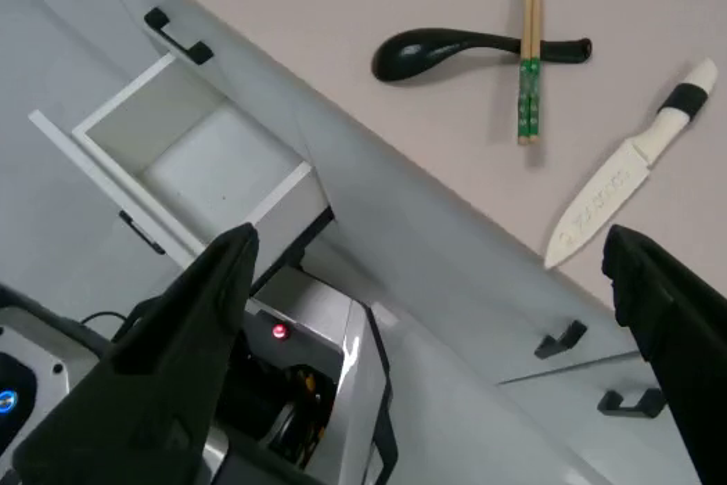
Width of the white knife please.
2.6 cm.
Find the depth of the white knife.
30.7 cm.
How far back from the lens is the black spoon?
32.0 cm.
